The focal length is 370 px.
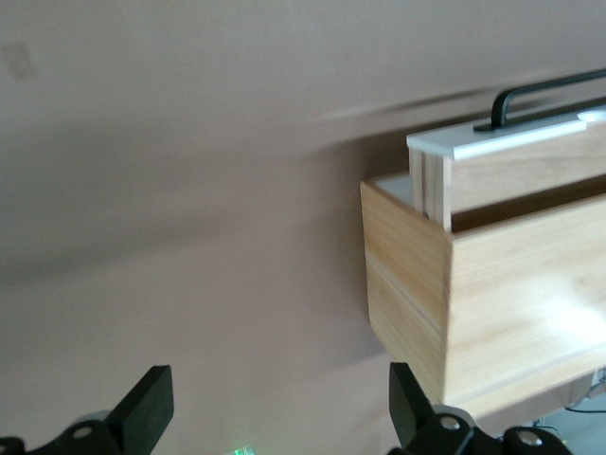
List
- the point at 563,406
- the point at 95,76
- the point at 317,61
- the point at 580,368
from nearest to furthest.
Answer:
the point at 95,76 < the point at 317,61 < the point at 580,368 < the point at 563,406

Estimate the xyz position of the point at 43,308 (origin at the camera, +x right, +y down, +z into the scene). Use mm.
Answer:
(-324, 95, 448)

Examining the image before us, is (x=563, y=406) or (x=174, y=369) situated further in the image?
(x=563, y=406)

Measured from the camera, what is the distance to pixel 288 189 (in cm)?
47.9

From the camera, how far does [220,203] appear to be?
0.46m

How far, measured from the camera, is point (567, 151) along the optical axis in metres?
0.41

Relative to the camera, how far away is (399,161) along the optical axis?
51.0cm

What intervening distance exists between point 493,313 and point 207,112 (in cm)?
37.7

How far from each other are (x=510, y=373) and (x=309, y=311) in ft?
0.91

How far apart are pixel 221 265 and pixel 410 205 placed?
25.7 cm

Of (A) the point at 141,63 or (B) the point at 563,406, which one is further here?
(B) the point at 563,406

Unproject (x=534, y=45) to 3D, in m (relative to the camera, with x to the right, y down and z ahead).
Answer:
(0.312, -0.255, 0.497)

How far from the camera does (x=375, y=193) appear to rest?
47.0 centimetres

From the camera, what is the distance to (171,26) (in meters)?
0.37

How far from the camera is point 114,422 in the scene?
0.11m

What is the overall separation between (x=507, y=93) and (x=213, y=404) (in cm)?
58.0

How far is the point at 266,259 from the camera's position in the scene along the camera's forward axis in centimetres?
51.0

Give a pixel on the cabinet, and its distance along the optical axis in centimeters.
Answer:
(511,303), 37.6 centimeters
